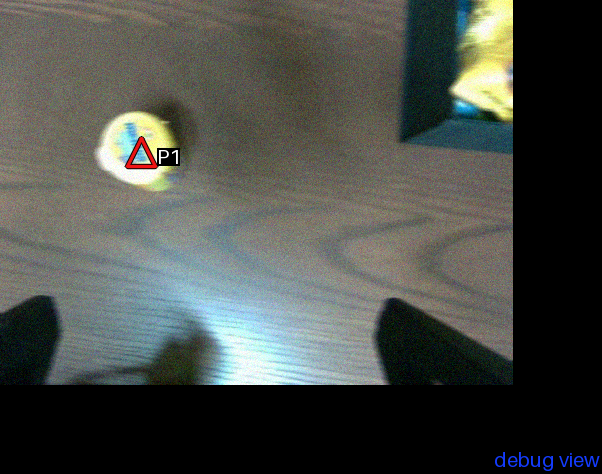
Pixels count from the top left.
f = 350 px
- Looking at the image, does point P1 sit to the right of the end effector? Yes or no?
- No
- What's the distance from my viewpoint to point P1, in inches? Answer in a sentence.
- I'd say 10.3 inches.
